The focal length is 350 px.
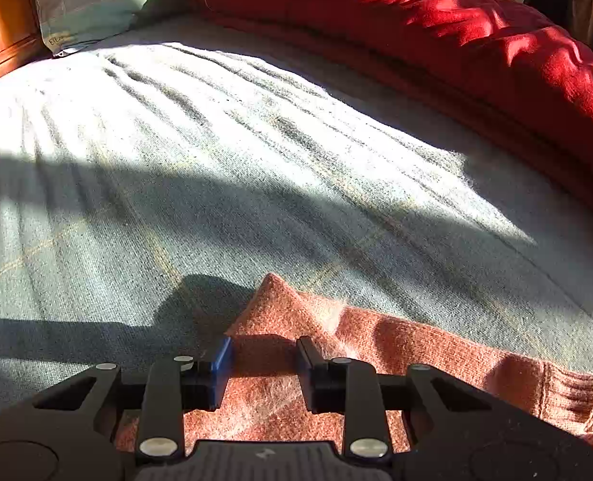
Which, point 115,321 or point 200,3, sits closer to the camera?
point 115,321

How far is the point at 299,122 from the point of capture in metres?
0.34

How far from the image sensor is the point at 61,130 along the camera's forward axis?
339 millimetres

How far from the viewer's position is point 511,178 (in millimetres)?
291

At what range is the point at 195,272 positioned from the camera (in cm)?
20.9

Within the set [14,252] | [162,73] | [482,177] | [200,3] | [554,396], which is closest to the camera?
[554,396]

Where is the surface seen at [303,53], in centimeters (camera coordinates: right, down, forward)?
(1.5, -27.8, 47.8)

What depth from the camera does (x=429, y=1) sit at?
1.225 ft

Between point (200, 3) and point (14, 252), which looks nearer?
point (14, 252)

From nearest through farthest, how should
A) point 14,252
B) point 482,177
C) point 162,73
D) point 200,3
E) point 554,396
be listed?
point 554,396, point 14,252, point 482,177, point 162,73, point 200,3

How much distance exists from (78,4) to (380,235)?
84.8 cm

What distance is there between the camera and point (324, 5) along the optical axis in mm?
454

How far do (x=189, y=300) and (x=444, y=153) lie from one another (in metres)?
0.26

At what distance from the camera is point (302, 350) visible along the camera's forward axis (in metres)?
0.12

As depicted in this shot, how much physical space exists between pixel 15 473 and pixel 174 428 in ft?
0.11

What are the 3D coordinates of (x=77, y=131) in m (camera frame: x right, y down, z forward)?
(-0.244, -0.129, 0.336)

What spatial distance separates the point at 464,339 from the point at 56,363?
0.23 metres

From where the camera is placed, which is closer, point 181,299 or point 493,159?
point 181,299

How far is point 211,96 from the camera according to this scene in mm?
373

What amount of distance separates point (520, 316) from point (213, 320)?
0.624 feet

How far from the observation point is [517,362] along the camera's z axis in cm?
16.4

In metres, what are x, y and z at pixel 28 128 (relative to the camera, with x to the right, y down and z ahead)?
(-0.344, -0.155, 0.353)

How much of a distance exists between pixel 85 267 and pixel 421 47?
0.42 m
